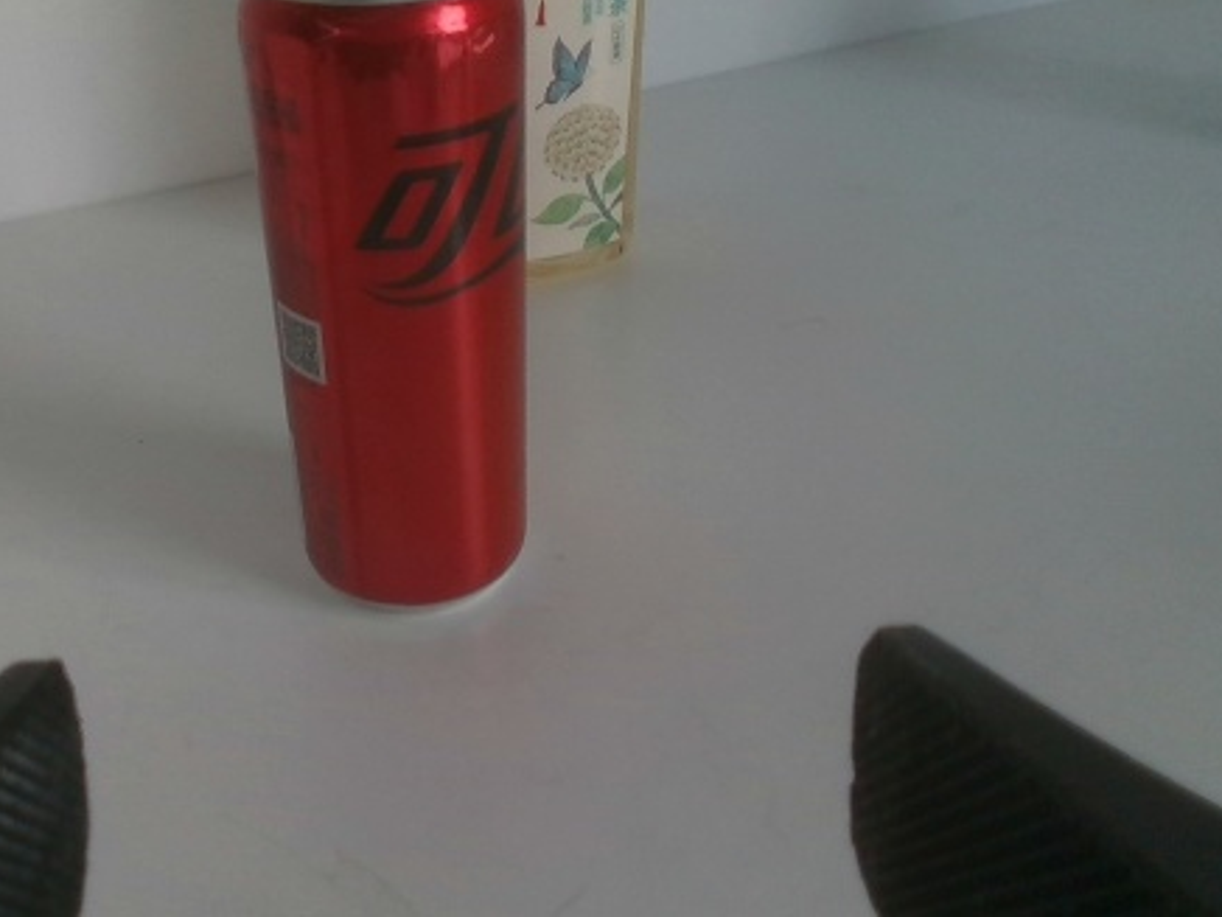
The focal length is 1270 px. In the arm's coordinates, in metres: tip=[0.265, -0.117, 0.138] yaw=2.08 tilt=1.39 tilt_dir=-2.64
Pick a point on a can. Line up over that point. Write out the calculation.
Can: pixel (402, 256)
Spot straight below the gripper: below the image
Offset right in the image ≈ -0.009 m
Offset up in the image ≈ 0.142 m
Image right, in the arm's axes = (cos(yaw), sin(yaw)) = (cos(2.08), sin(2.08)) = (-0.487, 0.873)
Image up, in the arm's axes = (-sin(yaw), cos(yaw)) = (-0.873, -0.487)
Move = offset right × image right + offset up × image up = -0.009 × (-0.487, 0.873) + 0.142 × (-0.873, -0.487) = (-0.120, -0.077) m
Goal = tip + move = (0.265, -0.117) + (-0.120, -0.077) = (0.145, -0.194) m
Distance to move = √((-0.120)² + (-0.077)²) = 0.143 m
Lined up before the move (within 0.02 m)? 0.143 ≥ 0.02, so no
